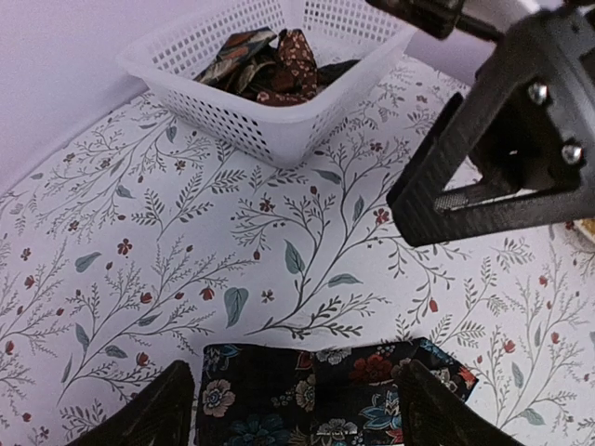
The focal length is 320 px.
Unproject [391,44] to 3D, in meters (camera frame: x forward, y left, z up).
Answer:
(0.265, -0.094, 0.168)

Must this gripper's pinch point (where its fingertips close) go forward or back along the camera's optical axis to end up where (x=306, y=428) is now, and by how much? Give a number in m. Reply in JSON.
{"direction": "forward", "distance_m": 0.056}

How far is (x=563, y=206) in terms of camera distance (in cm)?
7.4

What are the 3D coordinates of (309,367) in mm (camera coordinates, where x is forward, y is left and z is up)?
(167, -8, -85)

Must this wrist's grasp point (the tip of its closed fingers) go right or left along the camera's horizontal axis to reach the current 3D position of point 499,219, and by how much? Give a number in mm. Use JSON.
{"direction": "right", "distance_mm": 64}

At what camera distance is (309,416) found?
155 mm

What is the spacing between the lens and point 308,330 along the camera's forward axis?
9.00 inches

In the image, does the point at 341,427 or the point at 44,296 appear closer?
the point at 341,427

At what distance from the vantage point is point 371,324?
0.751 feet

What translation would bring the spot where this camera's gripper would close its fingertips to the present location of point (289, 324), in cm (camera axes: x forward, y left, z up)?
(13.8, 0.4, -2.9)

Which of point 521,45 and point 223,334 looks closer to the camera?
point 521,45

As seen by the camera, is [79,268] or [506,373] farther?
[79,268]

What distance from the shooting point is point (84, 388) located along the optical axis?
19.8cm

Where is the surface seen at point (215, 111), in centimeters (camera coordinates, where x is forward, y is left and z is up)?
(26.5, 7.1, 9.5)

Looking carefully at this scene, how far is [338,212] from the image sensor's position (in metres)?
0.286

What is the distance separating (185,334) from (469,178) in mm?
314

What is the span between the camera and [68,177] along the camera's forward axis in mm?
329

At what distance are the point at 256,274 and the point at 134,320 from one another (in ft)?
0.368

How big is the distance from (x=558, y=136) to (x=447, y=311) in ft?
0.629

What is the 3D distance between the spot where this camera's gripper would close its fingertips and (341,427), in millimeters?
114

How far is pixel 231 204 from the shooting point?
295 millimetres

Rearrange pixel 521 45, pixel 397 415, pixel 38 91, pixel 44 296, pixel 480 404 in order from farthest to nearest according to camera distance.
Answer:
pixel 38 91 > pixel 44 296 > pixel 480 404 > pixel 397 415 > pixel 521 45

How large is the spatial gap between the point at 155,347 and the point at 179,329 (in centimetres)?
2.6

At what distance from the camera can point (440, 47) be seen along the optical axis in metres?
0.446

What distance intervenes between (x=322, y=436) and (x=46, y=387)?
239 millimetres

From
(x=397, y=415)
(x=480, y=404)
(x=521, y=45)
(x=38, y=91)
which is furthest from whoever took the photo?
(x=38, y=91)

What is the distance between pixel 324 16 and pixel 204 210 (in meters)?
0.370
